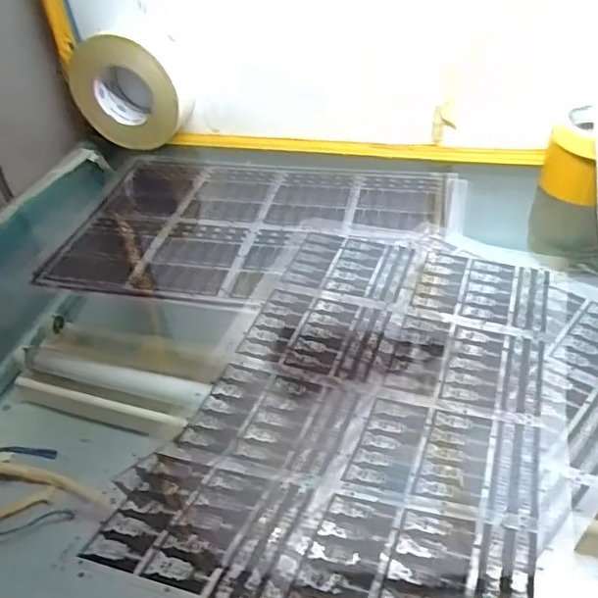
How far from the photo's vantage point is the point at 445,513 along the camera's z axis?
29.6 cm

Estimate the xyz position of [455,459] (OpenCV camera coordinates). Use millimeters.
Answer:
(95, 97, 336)

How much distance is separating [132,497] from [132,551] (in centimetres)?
4.1

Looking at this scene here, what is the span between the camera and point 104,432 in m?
0.641

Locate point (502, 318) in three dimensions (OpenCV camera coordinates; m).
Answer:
(0.166, 0.016, 0.451)

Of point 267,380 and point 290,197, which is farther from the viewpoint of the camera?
point 290,197

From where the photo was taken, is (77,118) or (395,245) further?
(77,118)

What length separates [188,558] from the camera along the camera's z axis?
0.288m

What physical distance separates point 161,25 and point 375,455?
0.583 metres

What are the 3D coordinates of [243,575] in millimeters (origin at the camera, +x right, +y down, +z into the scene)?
(-27, 137, 274)

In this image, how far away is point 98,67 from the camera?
69.1 cm

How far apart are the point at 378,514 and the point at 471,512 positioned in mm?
49

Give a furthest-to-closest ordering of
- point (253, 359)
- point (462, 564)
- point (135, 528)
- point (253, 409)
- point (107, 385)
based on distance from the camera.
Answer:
1. point (107, 385)
2. point (253, 359)
3. point (253, 409)
4. point (135, 528)
5. point (462, 564)

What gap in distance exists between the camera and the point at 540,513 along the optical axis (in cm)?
29.1

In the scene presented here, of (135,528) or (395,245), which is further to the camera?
(395,245)

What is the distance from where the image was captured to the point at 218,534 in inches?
11.80

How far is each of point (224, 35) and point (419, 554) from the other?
0.678m

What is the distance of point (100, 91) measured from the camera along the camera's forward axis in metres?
0.702

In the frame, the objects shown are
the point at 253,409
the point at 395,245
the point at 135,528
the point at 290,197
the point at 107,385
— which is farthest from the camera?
the point at 107,385

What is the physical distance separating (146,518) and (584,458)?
0.261 metres

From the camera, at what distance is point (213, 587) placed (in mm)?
270

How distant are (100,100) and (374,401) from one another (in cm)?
54.6

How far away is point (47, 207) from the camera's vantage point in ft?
2.282
